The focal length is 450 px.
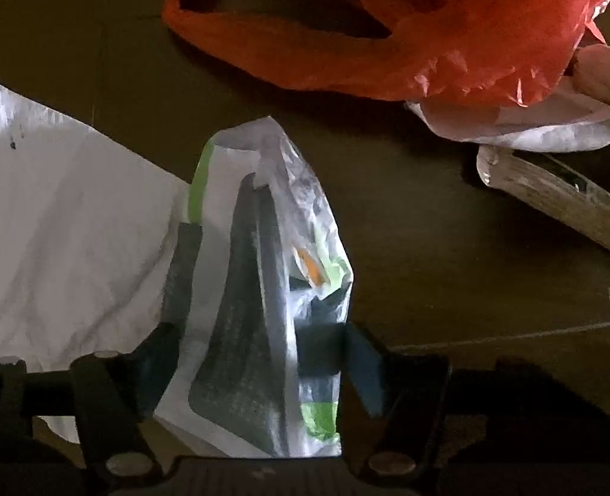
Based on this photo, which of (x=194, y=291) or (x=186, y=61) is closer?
(x=194, y=291)

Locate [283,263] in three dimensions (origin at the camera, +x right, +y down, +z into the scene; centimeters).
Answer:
(-0.6, 0.4, 11.7)

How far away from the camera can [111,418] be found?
0.236 feet

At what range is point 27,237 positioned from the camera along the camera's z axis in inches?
6.46

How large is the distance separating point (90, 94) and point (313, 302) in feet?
0.421

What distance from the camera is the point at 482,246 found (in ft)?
0.596

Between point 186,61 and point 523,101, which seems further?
point 186,61

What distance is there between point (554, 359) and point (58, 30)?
28.1cm

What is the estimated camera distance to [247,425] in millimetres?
123

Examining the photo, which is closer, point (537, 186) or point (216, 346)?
point (216, 346)

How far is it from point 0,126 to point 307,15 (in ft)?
0.480

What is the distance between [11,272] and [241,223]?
120 millimetres

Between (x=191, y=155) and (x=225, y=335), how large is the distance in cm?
8.1

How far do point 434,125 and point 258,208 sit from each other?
0.076 meters

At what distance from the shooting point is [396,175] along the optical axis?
17.6 centimetres

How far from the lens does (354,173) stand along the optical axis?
17.4 cm

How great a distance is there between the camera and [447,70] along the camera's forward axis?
133 mm

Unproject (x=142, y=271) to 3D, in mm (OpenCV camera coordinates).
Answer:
(-63, 10, 166)

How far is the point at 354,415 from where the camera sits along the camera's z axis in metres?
0.189

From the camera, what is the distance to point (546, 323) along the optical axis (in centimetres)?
18.7

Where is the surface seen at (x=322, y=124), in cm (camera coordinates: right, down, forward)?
(0.7, -4.9, 17.3)
